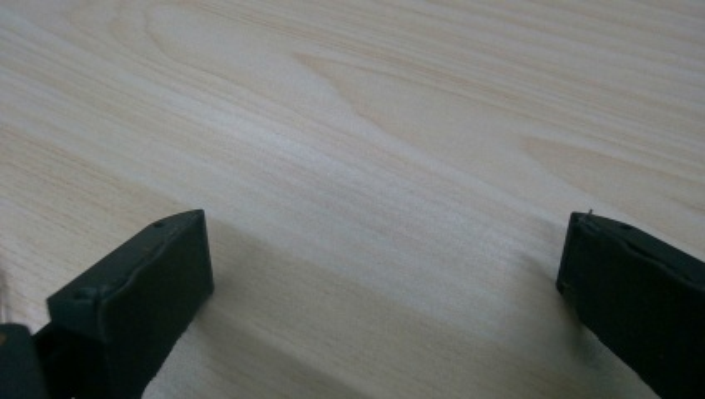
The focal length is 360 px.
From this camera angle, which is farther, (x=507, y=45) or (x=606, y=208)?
(x=507, y=45)

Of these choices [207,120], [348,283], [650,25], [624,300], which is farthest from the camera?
[650,25]

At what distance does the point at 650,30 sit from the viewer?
5.74 inches

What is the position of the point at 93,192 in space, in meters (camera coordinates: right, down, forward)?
(-0.079, -0.002, 0.111)

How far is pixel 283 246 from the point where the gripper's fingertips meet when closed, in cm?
3.1

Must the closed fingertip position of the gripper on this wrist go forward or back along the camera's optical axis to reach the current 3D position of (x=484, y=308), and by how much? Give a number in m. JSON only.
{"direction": "back", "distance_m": 0.017}

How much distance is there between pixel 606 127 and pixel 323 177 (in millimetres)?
98

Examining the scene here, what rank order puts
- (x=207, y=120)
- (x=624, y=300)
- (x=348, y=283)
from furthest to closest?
(x=207, y=120) > (x=348, y=283) > (x=624, y=300)

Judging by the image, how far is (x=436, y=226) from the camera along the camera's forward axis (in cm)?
10.6

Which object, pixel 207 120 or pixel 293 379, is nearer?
pixel 293 379

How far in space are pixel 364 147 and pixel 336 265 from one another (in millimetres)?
41

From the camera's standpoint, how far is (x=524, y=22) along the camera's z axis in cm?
14.7

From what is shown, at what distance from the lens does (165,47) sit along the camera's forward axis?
14.0 centimetres

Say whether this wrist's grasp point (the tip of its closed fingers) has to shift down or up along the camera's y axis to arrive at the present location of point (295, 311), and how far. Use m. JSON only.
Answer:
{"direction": "down", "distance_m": 0.023}

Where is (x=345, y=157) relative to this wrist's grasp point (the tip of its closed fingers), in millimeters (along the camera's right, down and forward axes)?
(-11, -20, 5)

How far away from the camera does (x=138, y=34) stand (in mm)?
143

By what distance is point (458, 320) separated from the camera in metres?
0.094

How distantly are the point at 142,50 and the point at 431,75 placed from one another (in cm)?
11.1

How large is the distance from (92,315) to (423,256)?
0.076 meters

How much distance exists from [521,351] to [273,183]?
0.271 ft

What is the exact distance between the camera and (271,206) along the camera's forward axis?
0.108 meters

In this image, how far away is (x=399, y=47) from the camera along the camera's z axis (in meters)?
0.140

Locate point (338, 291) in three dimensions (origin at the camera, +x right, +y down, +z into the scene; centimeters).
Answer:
(-0.4, 2.5, 9.7)

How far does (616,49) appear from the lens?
0.462ft

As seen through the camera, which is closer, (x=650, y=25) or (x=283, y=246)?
(x=283, y=246)

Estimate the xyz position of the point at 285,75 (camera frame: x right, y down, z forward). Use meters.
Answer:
(-0.025, -0.046, 0.133)

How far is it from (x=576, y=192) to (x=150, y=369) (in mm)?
120
